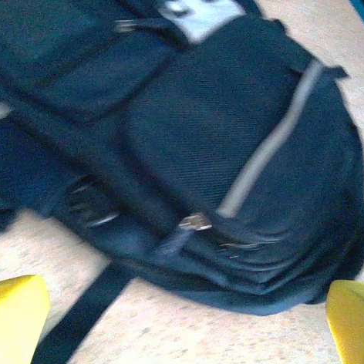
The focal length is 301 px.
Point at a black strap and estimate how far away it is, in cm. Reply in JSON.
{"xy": [82, 316], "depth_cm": 23.6}
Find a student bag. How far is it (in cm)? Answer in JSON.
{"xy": [205, 139], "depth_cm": 22.7}
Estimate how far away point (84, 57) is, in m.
0.230
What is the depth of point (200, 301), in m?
0.236
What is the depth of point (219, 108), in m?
0.245
